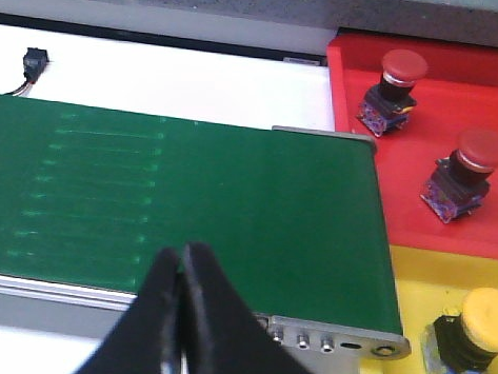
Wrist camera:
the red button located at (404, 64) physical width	3.7 cm
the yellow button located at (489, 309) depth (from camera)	30.0 cm
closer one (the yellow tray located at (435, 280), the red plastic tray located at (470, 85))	the yellow tray
